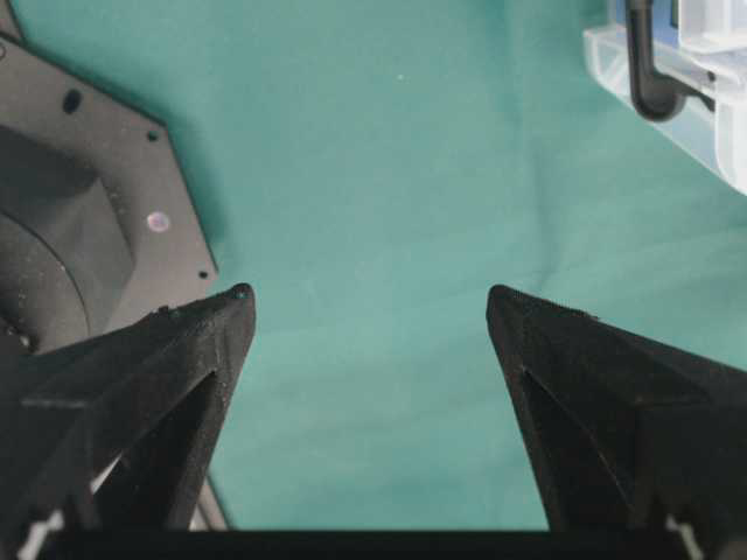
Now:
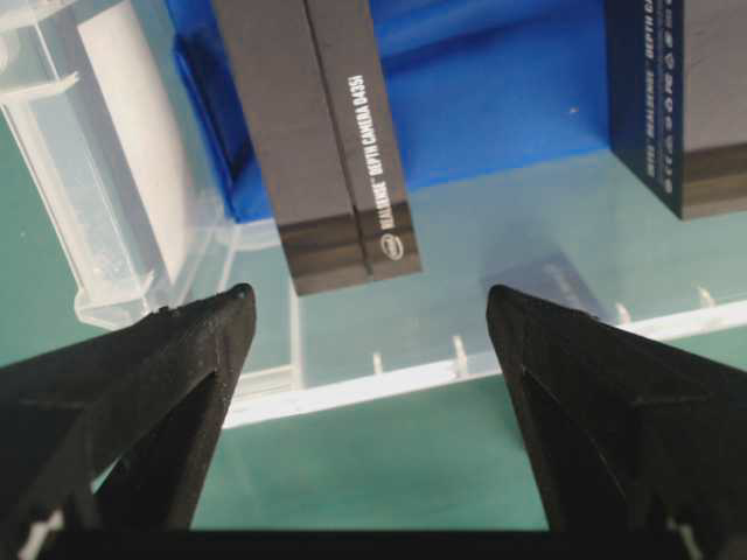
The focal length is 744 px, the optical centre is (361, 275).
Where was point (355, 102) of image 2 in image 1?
out of view
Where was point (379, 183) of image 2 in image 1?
out of view
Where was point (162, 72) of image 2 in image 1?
out of view
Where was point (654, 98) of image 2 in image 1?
out of view
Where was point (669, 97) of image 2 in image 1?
out of view
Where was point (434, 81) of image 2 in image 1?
out of view
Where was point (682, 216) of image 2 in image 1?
out of view
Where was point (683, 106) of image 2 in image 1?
out of view
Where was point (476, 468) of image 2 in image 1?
out of view
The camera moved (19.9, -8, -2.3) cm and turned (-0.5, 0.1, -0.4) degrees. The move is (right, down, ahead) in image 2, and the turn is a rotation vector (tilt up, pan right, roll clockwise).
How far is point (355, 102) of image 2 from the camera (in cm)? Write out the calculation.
In image 1: out of view, so can't triangulate
Estimated depth ≈ 26.7 cm
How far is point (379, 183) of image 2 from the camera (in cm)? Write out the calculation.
In image 1: out of view, so can't triangulate
Estimated depth ≈ 28.4 cm
